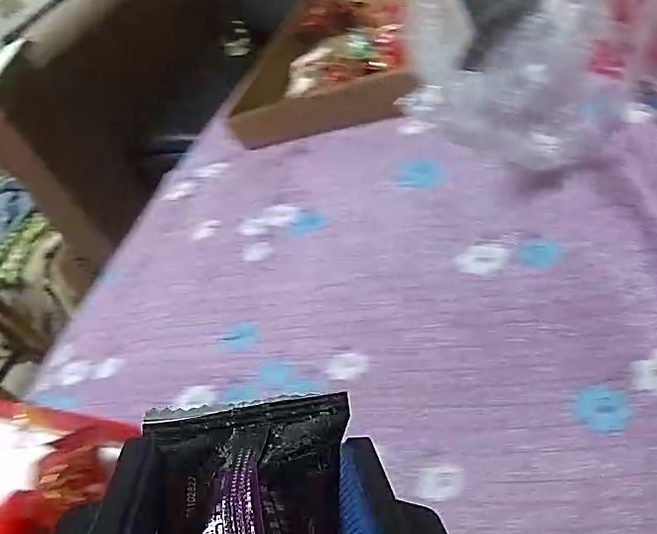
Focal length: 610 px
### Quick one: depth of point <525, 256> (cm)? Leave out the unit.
29.2

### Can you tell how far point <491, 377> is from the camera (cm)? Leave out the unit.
25.6

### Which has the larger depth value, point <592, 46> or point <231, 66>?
point <231, 66>

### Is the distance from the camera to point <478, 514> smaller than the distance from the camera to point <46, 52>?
yes

